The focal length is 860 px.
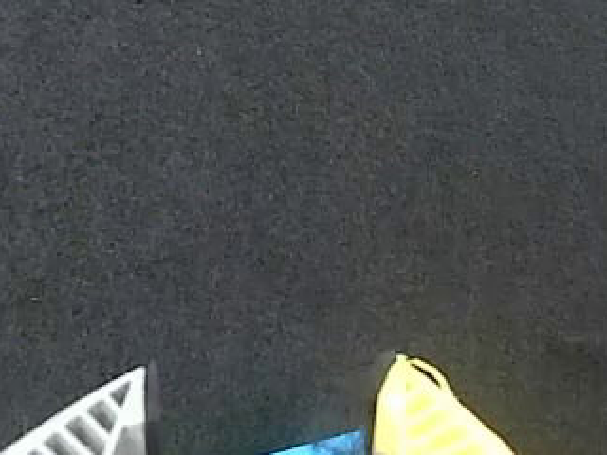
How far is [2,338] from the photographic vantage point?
0.584ft

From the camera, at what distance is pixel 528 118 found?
241 millimetres

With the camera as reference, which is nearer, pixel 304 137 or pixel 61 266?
pixel 61 266

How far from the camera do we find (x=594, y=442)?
20.5 centimetres

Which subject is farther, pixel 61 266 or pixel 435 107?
pixel 435 107

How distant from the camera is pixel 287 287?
201mm

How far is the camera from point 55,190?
196 millimetres

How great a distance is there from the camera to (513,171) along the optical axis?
0.233 meters

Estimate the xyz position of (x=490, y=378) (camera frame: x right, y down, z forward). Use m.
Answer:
(0.043, 0.035, 0.205)

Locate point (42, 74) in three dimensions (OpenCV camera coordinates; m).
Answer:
(-0.064, -0.038, 0.208)

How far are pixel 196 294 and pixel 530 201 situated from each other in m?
0.091

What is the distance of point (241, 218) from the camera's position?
206 mm

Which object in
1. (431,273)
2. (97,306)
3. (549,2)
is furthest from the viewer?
(549,2)

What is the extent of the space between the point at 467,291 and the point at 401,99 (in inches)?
2.15

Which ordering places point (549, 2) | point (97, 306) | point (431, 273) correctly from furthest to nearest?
1. point (549, 2)
2. point (431, 273)
3. point (97, 306)

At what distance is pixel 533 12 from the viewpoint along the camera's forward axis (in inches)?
10.19

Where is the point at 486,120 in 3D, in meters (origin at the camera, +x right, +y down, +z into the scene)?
(0.048, -0.028, 0.238)

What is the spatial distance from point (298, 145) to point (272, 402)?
67mm

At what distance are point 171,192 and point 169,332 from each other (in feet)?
0.116

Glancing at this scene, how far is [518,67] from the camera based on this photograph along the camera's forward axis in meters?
0.248

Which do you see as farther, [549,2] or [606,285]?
[549,2]

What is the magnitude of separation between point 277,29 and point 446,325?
9.0 cm

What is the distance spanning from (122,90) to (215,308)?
61 mm
